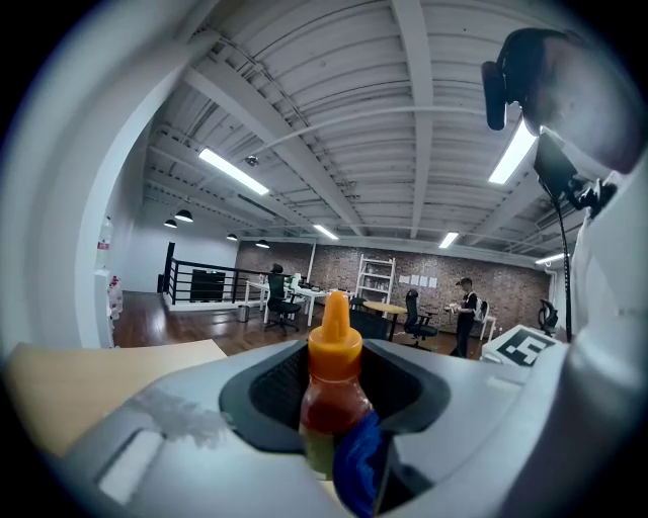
> Is the gap between the camera and pixel 254,268 smaller than 47 ft?
yes
> What's the camera depth reading for pixel 258,328?
8.5 ft
> is pixel 358,269 behind pixel 413,311 depth-wise
yes
